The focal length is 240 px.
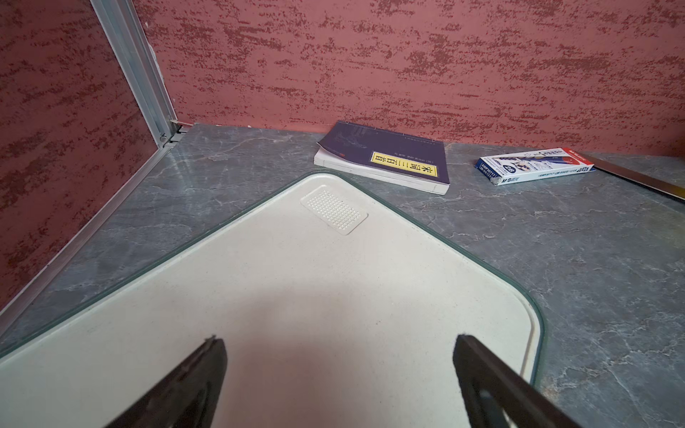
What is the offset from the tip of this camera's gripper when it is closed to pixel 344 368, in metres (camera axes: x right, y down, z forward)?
(0.003, 0.054, 0.074)

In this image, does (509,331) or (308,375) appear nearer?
(308,375)

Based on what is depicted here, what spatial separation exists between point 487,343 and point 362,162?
0.233 m

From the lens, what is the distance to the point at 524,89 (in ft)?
1.293

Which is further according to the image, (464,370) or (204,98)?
(204,98)

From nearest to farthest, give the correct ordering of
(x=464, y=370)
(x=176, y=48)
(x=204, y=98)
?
(x=464, y=370)
(x=176, y=48)
(x=204, y=98)

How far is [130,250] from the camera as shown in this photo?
0.227 metres

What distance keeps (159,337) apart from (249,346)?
0.066 m

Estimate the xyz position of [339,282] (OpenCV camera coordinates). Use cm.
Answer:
(0.0, 5.9, 21.6)

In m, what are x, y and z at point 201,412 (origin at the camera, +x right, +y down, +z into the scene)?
(-0.047, 0.064, 0.081)

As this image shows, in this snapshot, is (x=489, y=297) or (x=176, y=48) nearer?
(x=489, y=297)

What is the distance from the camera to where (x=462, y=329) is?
193mm

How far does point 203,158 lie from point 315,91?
201mm

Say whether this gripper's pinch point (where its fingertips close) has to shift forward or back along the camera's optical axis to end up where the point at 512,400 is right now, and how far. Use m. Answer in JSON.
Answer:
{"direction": "back", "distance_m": 0.030}

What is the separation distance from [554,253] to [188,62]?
54.9 centimetres

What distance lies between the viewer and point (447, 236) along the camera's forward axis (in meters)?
0.270

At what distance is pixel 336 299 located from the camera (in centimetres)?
20.5

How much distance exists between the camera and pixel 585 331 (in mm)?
201

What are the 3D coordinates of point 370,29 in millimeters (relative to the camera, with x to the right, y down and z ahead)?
(44, -245, 343)

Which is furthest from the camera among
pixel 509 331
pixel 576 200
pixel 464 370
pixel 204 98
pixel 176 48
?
pixel 204 98

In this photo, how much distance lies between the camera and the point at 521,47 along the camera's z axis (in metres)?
0.357

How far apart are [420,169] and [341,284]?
198 millimetres

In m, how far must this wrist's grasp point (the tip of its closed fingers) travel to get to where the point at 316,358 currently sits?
0.093

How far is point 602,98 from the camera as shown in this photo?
403 millimetres

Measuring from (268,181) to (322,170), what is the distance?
75 millimetres

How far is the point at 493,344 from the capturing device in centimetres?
18.7

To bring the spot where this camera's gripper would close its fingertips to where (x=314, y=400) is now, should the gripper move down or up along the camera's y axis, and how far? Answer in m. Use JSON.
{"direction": "down", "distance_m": 0.065}
